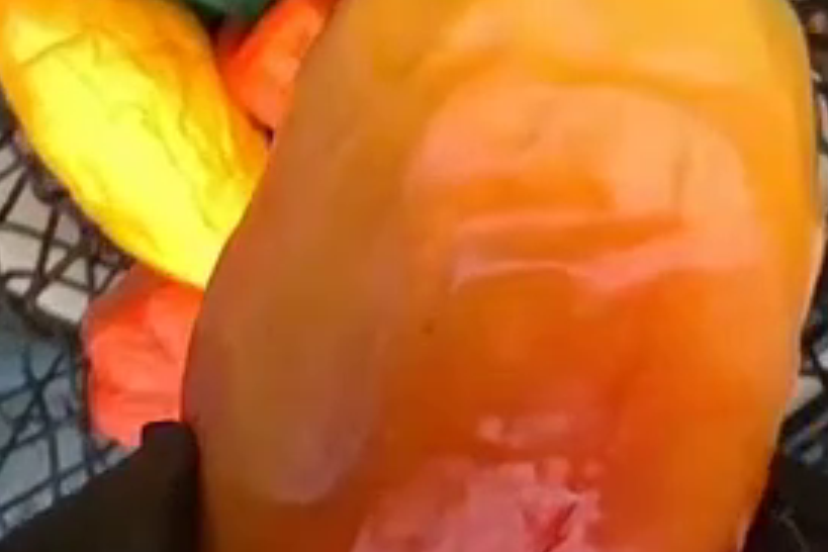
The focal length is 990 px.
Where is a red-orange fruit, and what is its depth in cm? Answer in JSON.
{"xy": [511, 319], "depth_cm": 7.8}
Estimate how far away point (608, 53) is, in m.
0.077
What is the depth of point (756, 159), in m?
0.080
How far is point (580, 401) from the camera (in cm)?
7.9
